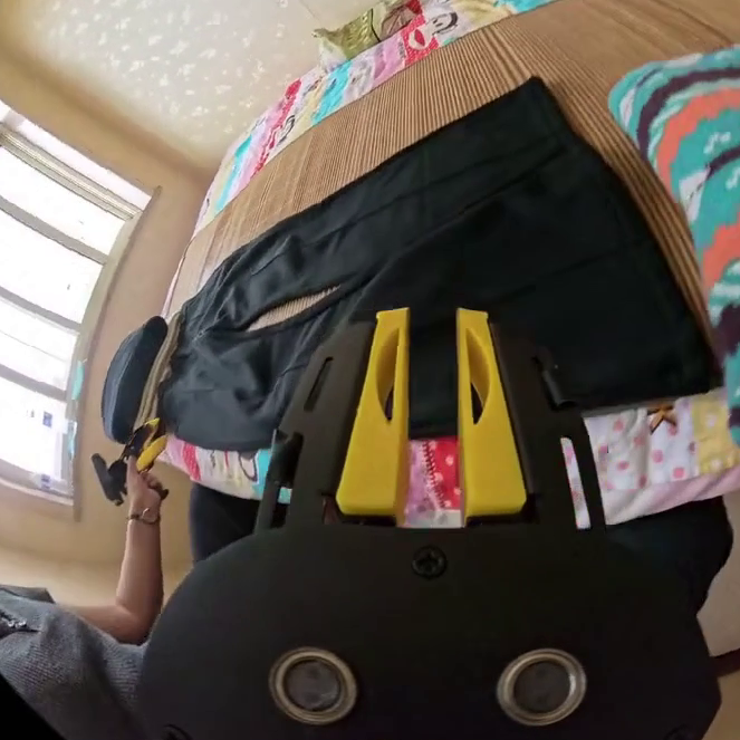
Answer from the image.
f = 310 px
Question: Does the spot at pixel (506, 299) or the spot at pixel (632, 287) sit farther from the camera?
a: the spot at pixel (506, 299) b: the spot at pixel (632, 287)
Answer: a

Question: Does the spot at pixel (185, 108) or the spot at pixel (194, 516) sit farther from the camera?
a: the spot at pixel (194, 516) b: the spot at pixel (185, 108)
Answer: b

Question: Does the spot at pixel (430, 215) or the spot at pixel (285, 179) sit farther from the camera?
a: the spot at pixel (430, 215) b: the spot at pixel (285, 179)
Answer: b

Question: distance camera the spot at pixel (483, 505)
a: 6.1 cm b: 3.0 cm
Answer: a

